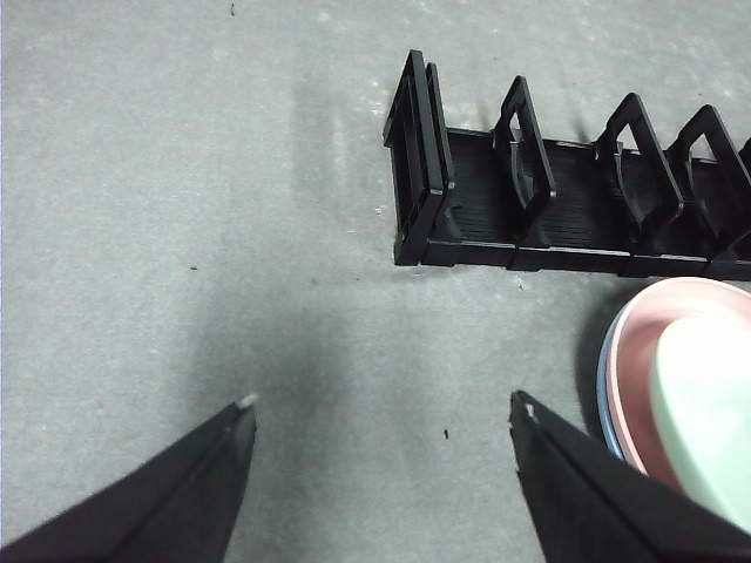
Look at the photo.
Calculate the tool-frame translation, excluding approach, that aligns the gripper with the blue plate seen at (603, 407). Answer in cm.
12.8 centimetres right and 10.9 centimetres down
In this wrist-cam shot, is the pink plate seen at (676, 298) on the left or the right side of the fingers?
right
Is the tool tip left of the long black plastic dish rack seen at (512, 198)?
yes
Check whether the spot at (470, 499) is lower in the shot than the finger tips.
yes
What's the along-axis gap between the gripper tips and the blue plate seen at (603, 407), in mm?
about 165 millimetres
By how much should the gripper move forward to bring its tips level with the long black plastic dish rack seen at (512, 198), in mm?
about 278 millimetres
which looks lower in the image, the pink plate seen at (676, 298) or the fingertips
the fingertips
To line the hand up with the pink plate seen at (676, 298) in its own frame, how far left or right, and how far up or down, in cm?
19.7 centimetres right and 6.7 centimetres down
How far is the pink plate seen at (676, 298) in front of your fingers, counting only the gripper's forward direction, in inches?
about 9.1 inches
